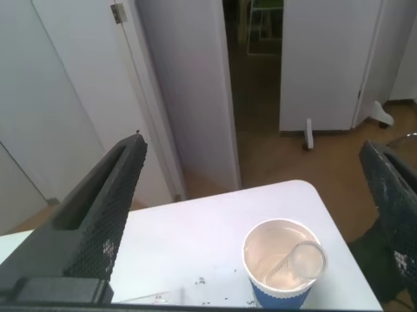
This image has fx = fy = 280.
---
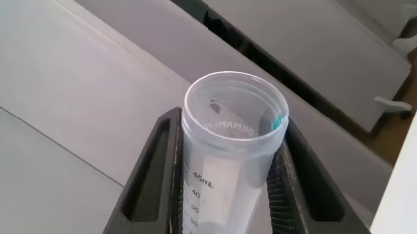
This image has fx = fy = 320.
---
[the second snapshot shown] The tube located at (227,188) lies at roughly 0.109 metres from the camera.
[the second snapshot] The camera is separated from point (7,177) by 1.007 metres.
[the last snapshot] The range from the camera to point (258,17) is 1.555 metres.
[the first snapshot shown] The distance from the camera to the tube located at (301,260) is 0.241 metres.
